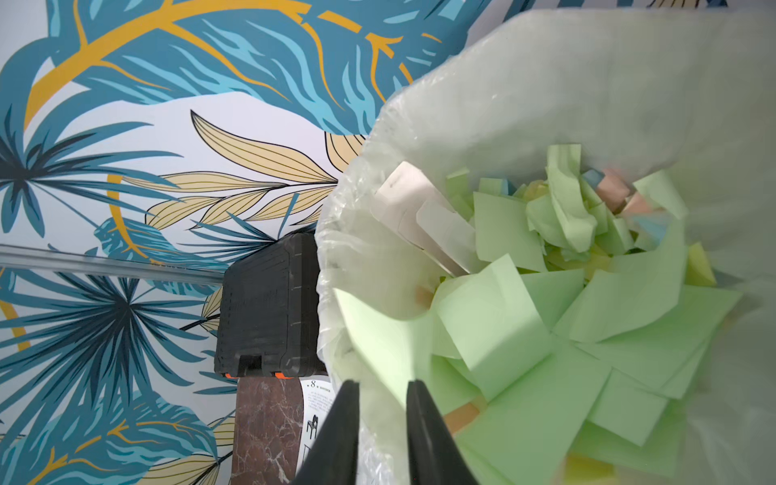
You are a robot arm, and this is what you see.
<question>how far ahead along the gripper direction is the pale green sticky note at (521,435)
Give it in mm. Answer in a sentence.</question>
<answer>Along where the gripper points, the separation between its tips and the pale green sticky note at (521,435) is 16 millimeters.</answer>
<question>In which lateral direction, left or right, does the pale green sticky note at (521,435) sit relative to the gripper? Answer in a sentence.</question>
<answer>The pale green sticky note at (521,435) is positioned to the gripper's right.</answer>
